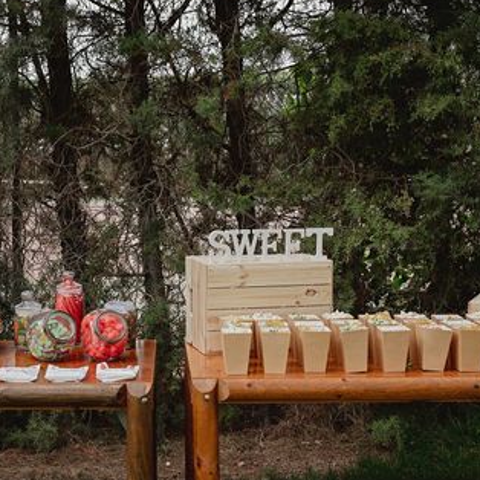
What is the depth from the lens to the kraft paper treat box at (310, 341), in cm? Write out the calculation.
Edges: (308, 315), (320, 374)
Physical size across the view ≈ 21.4 cm
Apparent size = sqrt((320 - 308)^2 + (374 - 315)^2) = 60 px
Focal length ≈ 920 px
Depth = focal length * physical size / apparent size = 920 * 21.4 / 60 = 328.1 cm
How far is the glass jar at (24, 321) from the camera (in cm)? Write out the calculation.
Edges: (35, 297), (15, 342)
Physical size across the view ≈ 20.3 cm
Apparent size = sqrt((35 - 15)^2 + (342 - 297)^2) = 49 px
Depth = focal length * physical size / apparent size = 920 * 20.3 / 49 = 381.1 cm
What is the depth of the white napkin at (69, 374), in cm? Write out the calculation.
Edges: (44, 374), (87, 374)
Physical size across the view ≈ 15.2 cm
Apparent size = 87 - 44 = 43 px
Depth = focal length * physical size / apparent size = 920 * 15.2 / 43 = 325.2 cm
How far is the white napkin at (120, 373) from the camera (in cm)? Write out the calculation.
Edges: (95, 372), (137, 375)
Physical size across the view ≈ 15.2 cm
Apparent size = sqrt((137 - 95)^2 + (375 - 372)^2) = 42 px
Depth = focal length * physical size / apparent size = 920 * 15.2 / 42 = 333.0 cm
